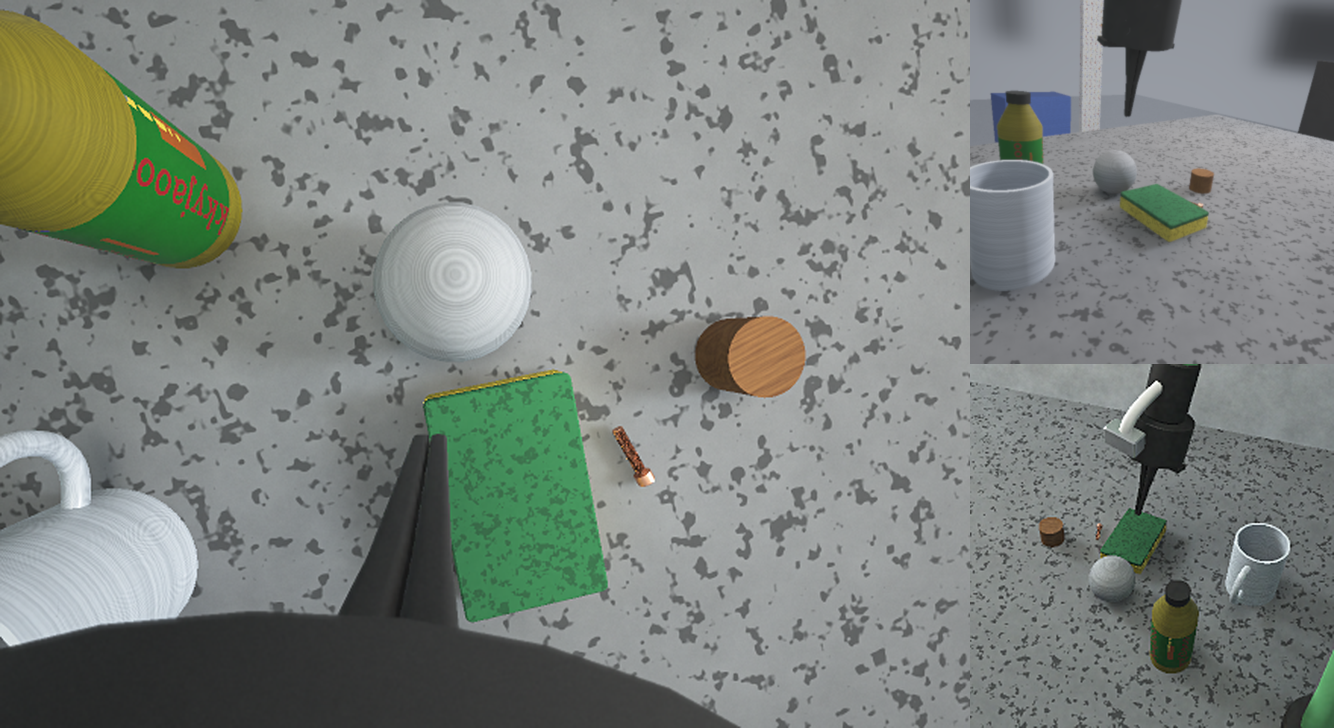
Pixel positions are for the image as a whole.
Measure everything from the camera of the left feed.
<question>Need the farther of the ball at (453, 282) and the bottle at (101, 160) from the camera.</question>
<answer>ball</answer>
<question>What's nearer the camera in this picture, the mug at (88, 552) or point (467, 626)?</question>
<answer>mug at (88, 552)</answer>
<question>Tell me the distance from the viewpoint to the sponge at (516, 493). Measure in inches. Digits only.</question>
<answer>9.3</answer>
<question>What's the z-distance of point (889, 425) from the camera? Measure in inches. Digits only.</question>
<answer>10.9</answer>
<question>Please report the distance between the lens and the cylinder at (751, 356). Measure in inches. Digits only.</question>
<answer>9.3</answer>
